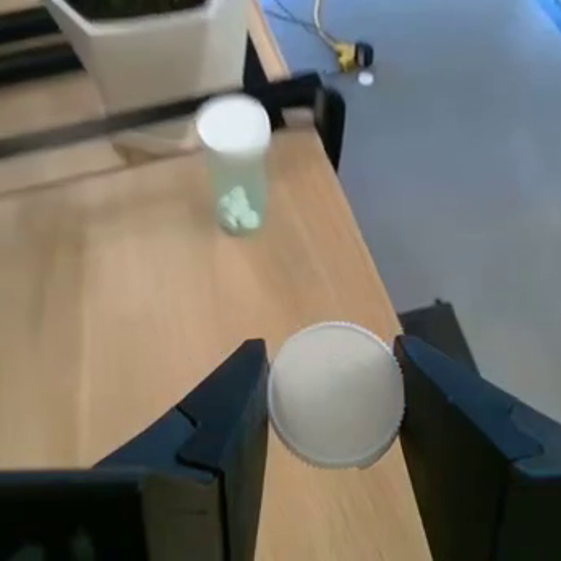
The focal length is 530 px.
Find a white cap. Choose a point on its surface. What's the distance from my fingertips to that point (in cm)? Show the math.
Where the fingertips would meet: pixel (335, 359), depth ~ 10.9 cm
White cap: pixel (336, 380), depth ~ 9.5 cm
Ahead = object depth - fingertip depth = 9.5 - 10.9 = -1.4 cm
Right of the fingertips ~ -0.1 cm
Down from the fingertips ~ 0.1 cm
Total distance = sqrt(ahead**2 + right**2 + down**2) = sqrt((-1.4)**2 + (-0.1)**2 + 0.1**2) = 1.4 cm
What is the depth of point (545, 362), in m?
1.204
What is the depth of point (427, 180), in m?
1.425
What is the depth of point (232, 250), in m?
0.230
